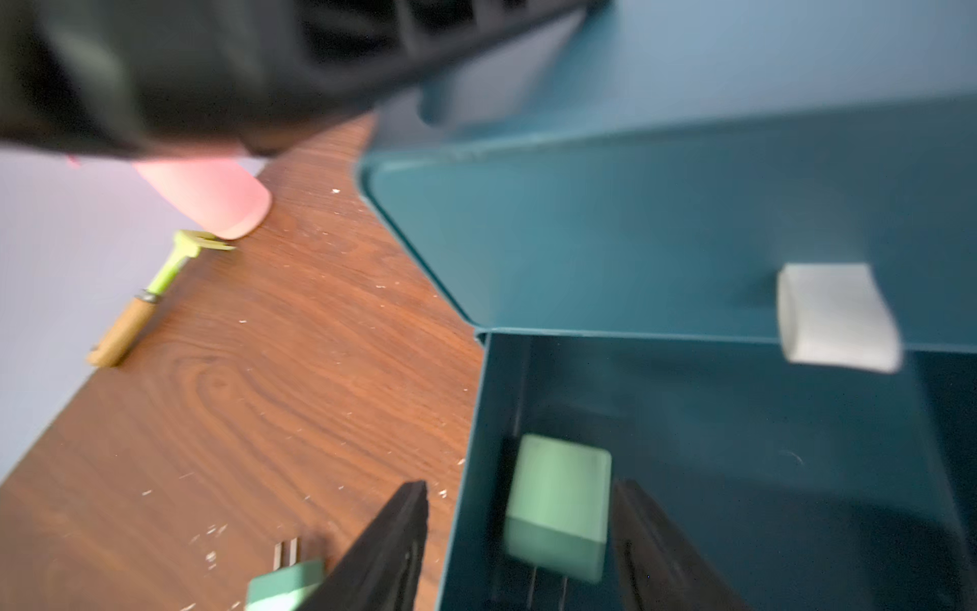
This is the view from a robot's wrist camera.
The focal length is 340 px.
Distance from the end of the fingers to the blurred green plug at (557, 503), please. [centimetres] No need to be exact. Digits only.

5

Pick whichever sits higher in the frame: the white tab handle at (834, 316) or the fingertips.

the white tab handle at (834, 316)

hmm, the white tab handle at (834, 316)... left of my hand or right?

right

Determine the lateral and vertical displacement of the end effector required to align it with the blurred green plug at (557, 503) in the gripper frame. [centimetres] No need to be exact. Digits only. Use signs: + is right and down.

[2, 4]

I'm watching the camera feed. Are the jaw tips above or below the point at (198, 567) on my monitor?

above

